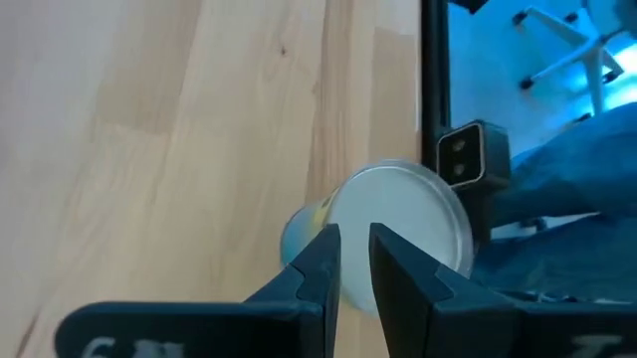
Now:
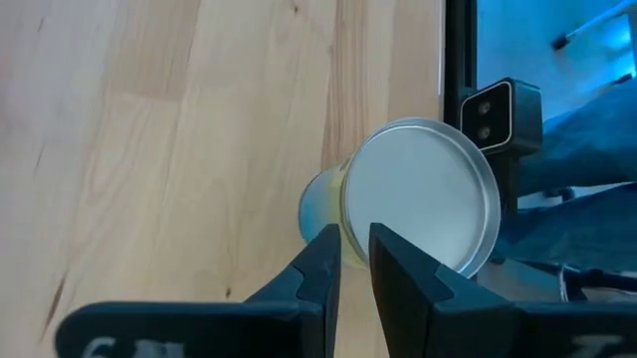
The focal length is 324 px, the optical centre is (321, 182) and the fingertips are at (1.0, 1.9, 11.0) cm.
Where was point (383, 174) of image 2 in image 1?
[365, 209]
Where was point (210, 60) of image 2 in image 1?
[200, 95]
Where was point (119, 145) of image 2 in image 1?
[107, 175]
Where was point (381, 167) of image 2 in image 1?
[363, 202]
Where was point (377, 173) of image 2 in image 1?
[359, 208]
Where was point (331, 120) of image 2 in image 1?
[316, 155]
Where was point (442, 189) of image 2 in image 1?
[420, 224]
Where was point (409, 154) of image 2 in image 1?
[389, 190]
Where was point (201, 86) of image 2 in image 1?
[191, 119]
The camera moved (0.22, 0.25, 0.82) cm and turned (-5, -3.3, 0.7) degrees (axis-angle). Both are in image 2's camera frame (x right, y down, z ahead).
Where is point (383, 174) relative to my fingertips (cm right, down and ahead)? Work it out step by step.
Match in image 1: (365, 209)
Lens distortion: small
Without the rotation = (365, 209) rotated by (5, 3.3, -0.7) degrees = (384, 180)
Disparity in y = 180 − 174 = 6 px, too small to triangulate
Estimated depth ≈ 12.7 cm
Right of the camera = (x − centre x) × depth ÷ focal length = (383 − 321) × 12.7 ÷ 324 = 2.4 cm
Down from the camera = (y − centre y) × depth ÷ focal length = (174 − 182) × 12.7 ÷ 324 = -0.3 cm
Offset = (right, down, depth) − fingertips = (2.4, -0.3, 12.7) − (1.0, 1.9, 11.0) = (1.4, -2.2, 1.7) cm
Between the fingers? no
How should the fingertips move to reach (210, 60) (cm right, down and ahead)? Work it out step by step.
Match in image 1: (200, 95)
Lens distortion: small
Without the rotation = (200, 95) rotated by (5, 3.3, -0.7) degrees = (217, 67)
Disparity in x = 217 − 210 = 7 px, too small to triangulate
Estimated depth ≈ 21.4 cm
Right of the camera ≈ -7.4 cm
Down from the camera ≈ -8.2 cm
Offset = (right, down, depth) − fingertips = (-7.4, -8.2, 21.4) − (1.0, 1.9, 11.0) = (-8.4, -10.1, 10.4) cm
Between the fingers? no
